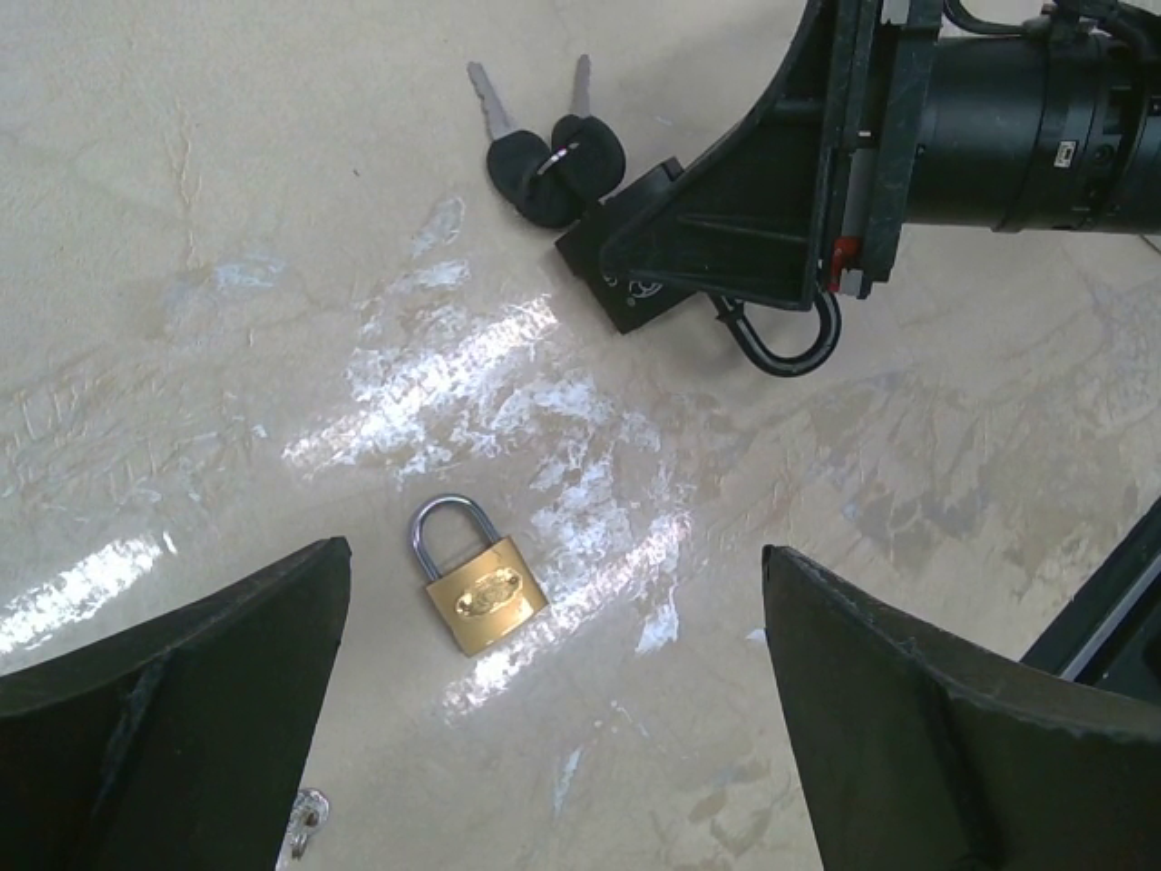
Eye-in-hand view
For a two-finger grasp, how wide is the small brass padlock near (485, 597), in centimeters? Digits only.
3.6
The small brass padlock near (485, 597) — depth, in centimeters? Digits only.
26.1
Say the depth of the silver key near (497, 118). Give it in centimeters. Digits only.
29.5
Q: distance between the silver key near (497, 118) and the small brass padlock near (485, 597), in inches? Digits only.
7.7
